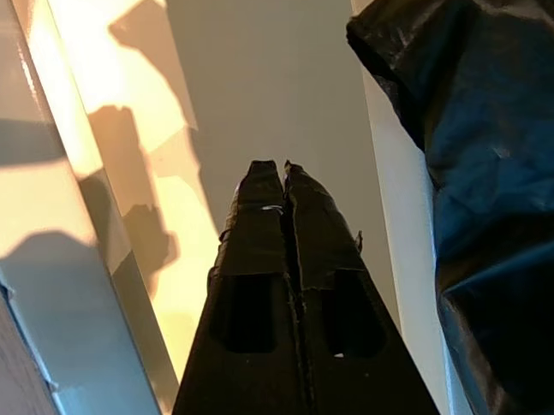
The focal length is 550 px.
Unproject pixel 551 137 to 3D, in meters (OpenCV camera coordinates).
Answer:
(0.049, -0.013, 0.104)

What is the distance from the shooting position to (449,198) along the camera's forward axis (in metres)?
0.122

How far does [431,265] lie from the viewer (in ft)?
0.461

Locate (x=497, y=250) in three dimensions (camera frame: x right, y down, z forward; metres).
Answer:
(0.048, 0.010, 0.126)

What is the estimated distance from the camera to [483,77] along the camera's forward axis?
3.93 inches

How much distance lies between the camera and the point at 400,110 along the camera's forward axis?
11.4cm

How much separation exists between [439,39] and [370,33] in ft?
0.039

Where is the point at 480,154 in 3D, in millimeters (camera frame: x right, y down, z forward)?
(39, -10, 111)

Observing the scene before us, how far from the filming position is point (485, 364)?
13.7 centimetres

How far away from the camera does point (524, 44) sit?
0.096 meters

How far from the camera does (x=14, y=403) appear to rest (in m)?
0.523

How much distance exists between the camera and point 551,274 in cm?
12.6

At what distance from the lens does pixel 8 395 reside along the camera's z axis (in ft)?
1.701

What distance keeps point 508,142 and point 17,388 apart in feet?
1.799
